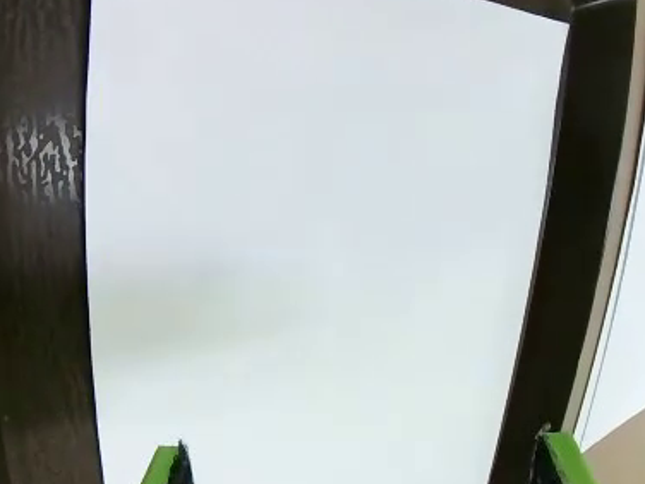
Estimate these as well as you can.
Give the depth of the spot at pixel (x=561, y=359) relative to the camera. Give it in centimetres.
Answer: 31
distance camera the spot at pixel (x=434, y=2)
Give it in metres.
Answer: 0.22
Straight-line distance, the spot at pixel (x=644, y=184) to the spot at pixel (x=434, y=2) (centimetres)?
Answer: 23
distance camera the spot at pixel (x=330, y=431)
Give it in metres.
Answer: 0.25
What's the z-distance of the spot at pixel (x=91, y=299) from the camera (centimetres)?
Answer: 17
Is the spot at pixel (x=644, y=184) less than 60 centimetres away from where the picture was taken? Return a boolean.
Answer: True
